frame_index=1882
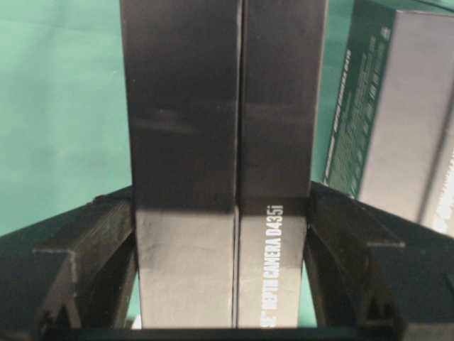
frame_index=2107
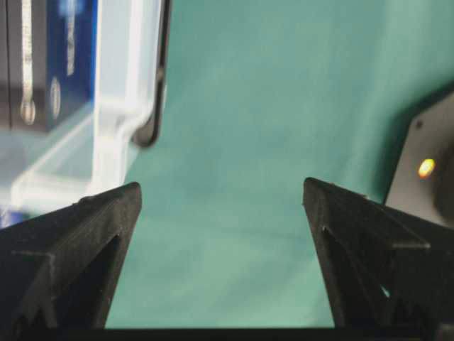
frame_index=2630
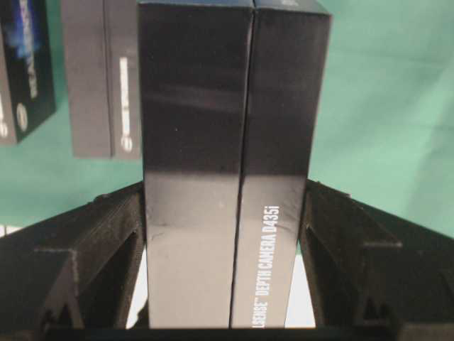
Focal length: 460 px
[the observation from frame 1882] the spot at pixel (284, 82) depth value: 11.6 centimeters
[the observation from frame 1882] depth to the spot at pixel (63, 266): 9.0 centimeters
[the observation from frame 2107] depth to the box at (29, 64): 25.8 centimeters
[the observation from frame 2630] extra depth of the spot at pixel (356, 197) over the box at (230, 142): 35.4 centimeters
